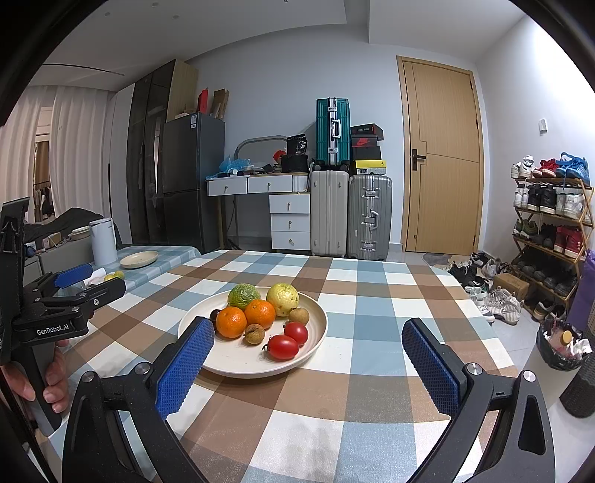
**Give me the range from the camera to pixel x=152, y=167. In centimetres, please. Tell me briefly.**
The camera is separated from pixel x=152, y=167 by 223.6 centimetres.

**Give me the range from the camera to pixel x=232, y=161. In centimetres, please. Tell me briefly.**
The camera is separated from pixel x=232, y=161 by 228.5 centimetres.

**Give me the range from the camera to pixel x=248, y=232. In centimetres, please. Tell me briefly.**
The camera is separated from pixel x=248, y=232 by 259.1 centimetres.

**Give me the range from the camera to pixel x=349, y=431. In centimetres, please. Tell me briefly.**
The camera is separated from pixel x=349, y=431 by 15.5 centimetres.

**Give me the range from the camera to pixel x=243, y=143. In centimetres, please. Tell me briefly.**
The camera is separated from pixel x=243, y=143 by 235.8 centimetres.

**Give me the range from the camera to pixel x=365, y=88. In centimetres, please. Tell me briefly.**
The camera is separated from pixel x=365, y=88 by 199.9 centimetres.

